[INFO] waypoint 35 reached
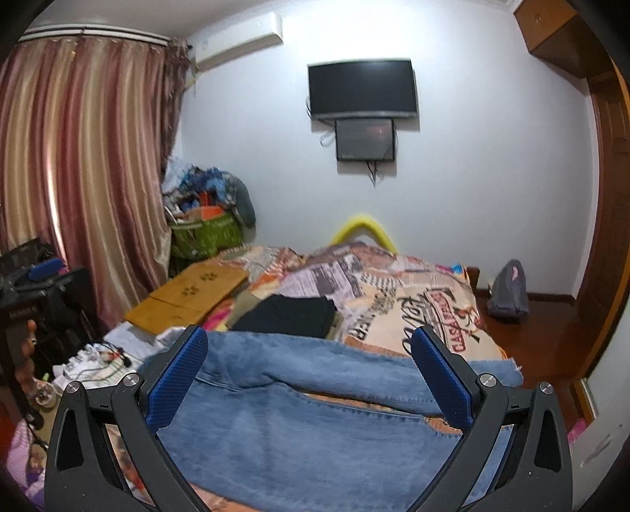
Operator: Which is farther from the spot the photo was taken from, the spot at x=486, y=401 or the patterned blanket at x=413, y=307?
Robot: the patterned blanket at x=413, y=307
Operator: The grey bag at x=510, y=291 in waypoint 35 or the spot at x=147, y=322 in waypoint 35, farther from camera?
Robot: the grey bag at x=510, y=291 in waypoint 35
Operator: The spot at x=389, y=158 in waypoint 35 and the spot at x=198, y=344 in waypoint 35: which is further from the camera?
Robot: the spot at x=389, y=158 in waypoint 35
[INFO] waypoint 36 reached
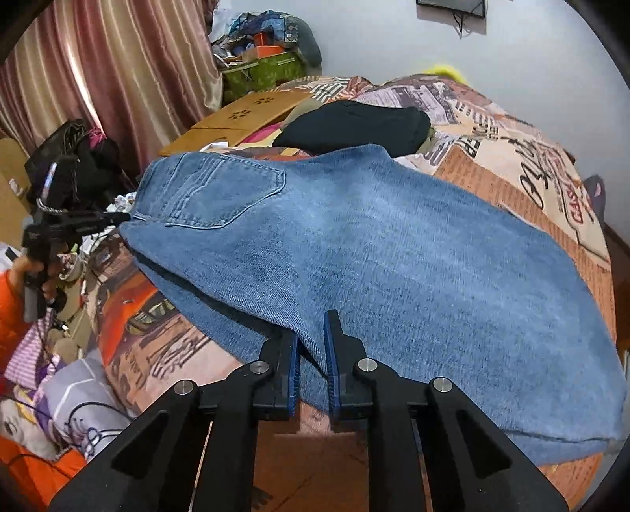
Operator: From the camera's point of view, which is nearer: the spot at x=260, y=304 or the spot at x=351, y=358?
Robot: the spot at x=351, y=358
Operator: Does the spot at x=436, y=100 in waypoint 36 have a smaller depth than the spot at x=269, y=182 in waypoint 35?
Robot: yes
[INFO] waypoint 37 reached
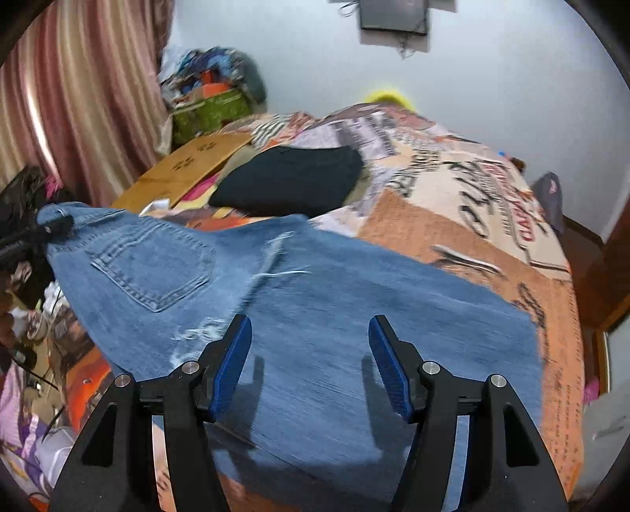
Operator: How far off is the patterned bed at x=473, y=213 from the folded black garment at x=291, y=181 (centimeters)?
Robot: ~30.3 centimeters
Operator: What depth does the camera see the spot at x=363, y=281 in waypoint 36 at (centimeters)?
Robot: ~13.9 centimeters
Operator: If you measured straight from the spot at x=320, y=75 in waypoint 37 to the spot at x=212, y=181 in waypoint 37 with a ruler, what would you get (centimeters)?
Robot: ~126.8 centimeters
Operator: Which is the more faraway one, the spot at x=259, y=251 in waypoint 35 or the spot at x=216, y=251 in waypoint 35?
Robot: the spot at x=216, y=251 in waypoint 35
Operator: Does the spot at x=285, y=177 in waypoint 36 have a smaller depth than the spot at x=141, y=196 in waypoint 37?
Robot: yes
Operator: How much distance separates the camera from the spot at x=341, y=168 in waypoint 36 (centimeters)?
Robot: ~23.5 centimeters
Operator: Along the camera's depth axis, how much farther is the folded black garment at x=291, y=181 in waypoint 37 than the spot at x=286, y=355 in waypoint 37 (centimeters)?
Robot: ~23.5 centimeters
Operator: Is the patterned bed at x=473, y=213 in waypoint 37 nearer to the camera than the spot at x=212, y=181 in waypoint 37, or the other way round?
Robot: the patterned bed at x=473, y=213 in waypoint 37
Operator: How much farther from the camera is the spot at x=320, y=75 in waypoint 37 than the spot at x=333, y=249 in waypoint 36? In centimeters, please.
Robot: 106.5 centimeters
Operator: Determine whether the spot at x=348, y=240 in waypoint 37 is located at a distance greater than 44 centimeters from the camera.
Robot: no
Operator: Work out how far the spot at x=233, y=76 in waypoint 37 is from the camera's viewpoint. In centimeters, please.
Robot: ~120.4 centimeters
